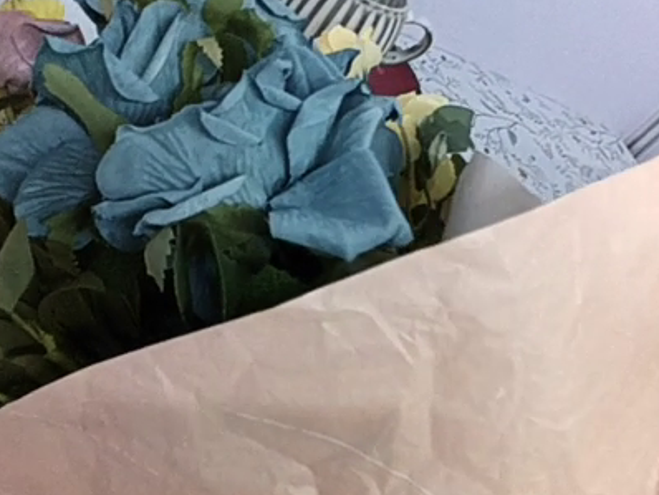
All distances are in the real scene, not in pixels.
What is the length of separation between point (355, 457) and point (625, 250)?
0.353 feet

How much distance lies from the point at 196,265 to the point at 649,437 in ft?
0.550

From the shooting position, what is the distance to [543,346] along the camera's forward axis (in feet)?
0.506

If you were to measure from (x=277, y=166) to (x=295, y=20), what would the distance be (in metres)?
0.084

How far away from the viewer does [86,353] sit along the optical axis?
6.43 inches

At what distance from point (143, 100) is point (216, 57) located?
0.109 feet

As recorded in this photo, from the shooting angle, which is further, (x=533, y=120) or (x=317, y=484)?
(x=533, y=120)

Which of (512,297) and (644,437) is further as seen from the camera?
(644,437)

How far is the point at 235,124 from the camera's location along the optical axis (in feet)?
0.487

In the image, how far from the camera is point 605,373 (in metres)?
0.165

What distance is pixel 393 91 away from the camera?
452 millimetres

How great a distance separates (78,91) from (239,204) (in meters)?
0.056

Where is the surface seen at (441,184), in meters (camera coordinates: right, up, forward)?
(0.053, 0.030, 0.262)

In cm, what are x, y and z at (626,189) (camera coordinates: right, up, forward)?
(9.6, 2.0, 16.5)

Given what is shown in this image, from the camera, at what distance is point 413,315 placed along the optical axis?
0.143 metres

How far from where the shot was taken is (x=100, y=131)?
0.505 ft

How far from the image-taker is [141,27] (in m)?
0.148

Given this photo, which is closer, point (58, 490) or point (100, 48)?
point (100, 48)

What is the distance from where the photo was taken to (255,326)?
136 millimetres

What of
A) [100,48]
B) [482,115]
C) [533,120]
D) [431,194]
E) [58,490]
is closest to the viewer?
[100,48]

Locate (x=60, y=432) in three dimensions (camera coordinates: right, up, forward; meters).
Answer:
(-0.079, -0.052, 0.145)

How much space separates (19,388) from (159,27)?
11.2cm

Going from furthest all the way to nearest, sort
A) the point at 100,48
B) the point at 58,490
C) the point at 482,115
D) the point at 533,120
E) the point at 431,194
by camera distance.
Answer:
1. the point at 533,120
2. the point at 482,115
3. the point at 431,194
4. the point at 58,490
5. the point at 100,48
